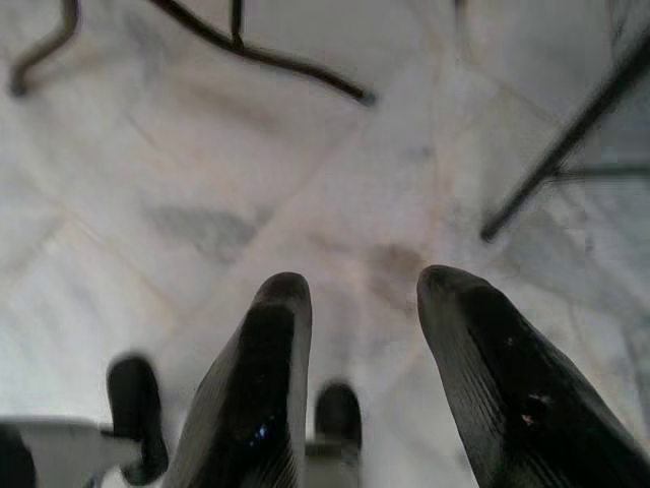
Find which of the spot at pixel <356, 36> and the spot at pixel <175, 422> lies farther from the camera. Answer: The spot at pixel <356, 36>.
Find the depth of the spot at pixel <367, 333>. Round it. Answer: 64 cm.
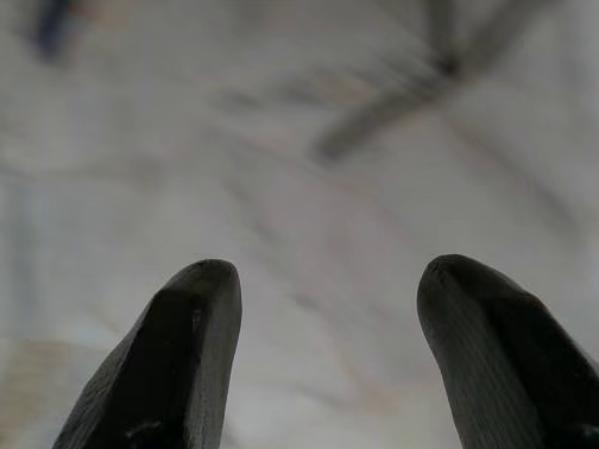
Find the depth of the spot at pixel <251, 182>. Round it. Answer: 83 cm.
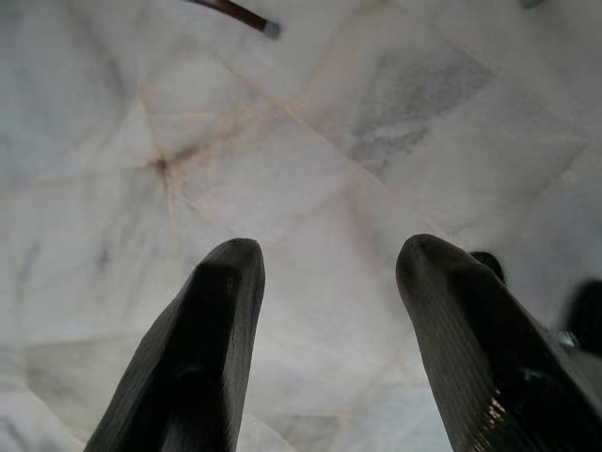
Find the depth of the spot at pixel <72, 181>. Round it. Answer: 82 cm.
